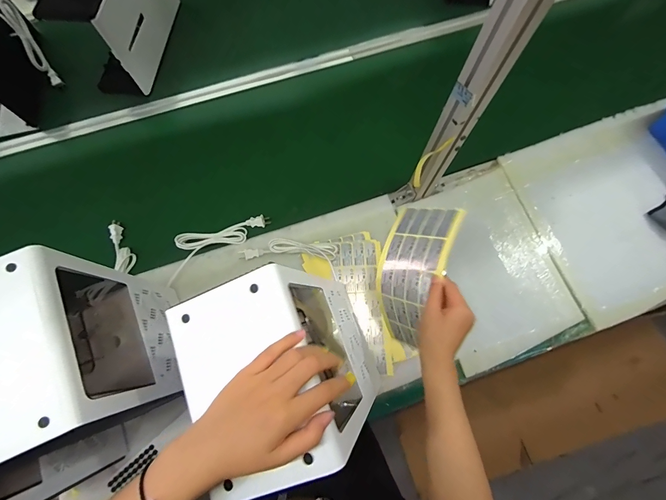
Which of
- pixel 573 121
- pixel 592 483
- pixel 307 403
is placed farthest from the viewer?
pixel 592 483

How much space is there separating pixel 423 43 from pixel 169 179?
73.2 centimetres

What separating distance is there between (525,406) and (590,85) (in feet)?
3.762

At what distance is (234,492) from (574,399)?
1518 mm

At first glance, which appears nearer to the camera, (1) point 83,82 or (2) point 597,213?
(2) point 597,213

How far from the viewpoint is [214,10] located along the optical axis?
955 millimetres

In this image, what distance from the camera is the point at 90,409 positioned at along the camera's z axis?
1.085ft

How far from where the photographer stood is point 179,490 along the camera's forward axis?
0.877ft

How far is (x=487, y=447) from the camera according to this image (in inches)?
50.02

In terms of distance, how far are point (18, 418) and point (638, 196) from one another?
114.1 centimetres

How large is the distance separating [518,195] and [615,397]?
43.68 inches

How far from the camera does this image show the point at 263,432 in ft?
0.882

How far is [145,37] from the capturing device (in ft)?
2.671

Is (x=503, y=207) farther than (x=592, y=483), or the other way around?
(x=592, y=483)

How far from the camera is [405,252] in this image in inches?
21.27

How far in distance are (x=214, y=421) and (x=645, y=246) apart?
901mm

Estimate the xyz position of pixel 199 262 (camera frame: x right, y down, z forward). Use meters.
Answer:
(-0.287, 0.027, 0.701)

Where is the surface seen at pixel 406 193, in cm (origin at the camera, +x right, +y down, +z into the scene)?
(16.9, -13.0, 74.8)

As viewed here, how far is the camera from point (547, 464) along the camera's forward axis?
120.8cm

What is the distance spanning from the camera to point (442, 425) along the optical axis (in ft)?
1.321

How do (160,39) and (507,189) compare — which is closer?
(507,189)

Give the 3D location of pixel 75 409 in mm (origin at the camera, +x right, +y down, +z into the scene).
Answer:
(-254, 157, 320)

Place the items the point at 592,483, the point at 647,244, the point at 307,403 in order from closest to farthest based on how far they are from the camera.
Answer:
1. the point at 307,403
2. the point at 647,244
3. the point at 592,483
